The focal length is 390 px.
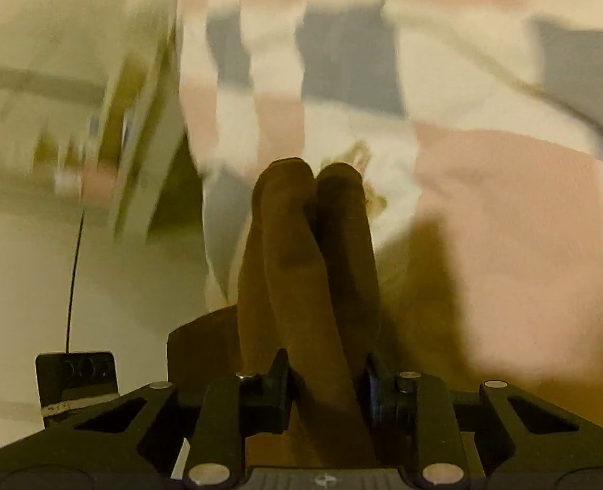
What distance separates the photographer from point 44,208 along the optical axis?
140.5 cm

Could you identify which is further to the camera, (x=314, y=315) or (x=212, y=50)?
(x=212, y=50)

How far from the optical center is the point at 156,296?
1.43 metres

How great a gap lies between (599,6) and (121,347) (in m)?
1.43

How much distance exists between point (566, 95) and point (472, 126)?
0.06 meters

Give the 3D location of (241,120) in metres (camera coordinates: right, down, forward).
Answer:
(-0.077, -0.158, 0.480)

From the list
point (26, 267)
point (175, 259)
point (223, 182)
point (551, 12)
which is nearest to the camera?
point (551, 12)

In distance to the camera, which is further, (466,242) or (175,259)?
(175,259)

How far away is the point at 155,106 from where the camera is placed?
0.96 m

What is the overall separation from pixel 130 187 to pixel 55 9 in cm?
68.0

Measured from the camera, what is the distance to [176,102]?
0.97 meters

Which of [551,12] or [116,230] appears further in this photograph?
[116,230]

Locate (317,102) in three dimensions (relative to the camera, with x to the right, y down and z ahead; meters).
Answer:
(0.013, -0.126, 0.334)

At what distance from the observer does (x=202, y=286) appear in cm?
155.4

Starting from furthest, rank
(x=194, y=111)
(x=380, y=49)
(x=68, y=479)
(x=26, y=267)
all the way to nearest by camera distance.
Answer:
(x=26, y=267), (x=194, y=111), (x=380, y=49), (x=68, y=479)

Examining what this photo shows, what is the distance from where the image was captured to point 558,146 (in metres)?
0.15

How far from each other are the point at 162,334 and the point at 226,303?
105.9 cm

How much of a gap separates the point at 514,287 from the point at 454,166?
7.9cm

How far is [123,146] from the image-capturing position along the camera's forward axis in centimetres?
128.7

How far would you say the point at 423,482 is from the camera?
5.1 centimetres

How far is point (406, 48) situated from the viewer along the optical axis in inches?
9.98

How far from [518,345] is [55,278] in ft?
5.00

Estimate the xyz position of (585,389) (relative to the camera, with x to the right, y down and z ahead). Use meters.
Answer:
(0.113, 0.056, 0.120)
